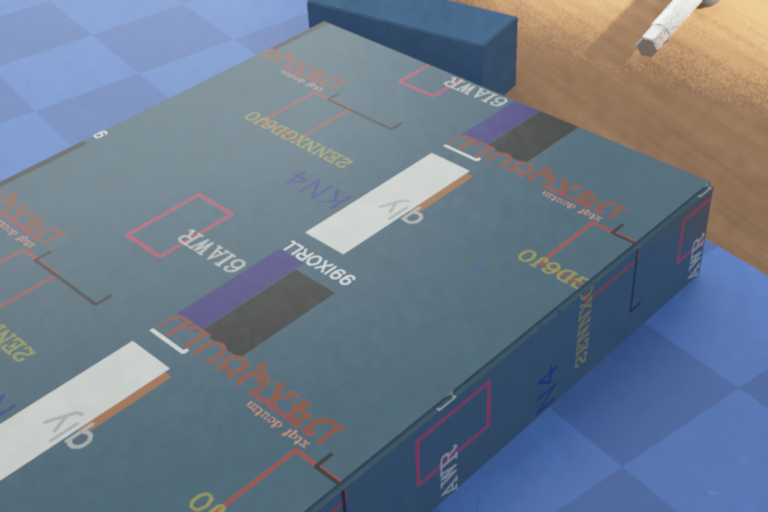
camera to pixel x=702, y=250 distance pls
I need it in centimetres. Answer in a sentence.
The depth is 27.5 centimetres.
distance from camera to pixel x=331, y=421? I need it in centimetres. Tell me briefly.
21.0 centimetres from the camera.
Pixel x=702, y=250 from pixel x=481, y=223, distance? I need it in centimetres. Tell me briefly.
Roughly 5.9 centimetres.
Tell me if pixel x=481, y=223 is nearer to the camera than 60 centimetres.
Yes.
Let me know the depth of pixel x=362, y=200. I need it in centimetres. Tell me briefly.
Around 26.4 centimetres.
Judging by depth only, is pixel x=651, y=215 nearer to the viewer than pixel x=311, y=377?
No.
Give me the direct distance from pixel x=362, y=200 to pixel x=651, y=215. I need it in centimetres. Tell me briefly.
Approximately 6.6 centimetres.
